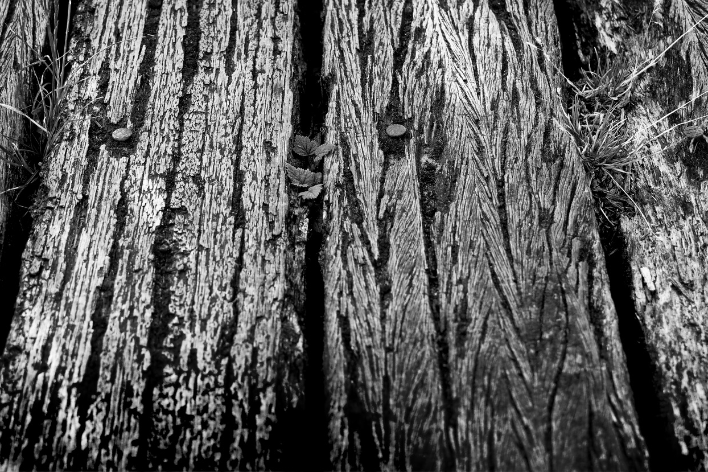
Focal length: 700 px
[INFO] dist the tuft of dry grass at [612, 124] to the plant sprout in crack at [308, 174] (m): 0.216
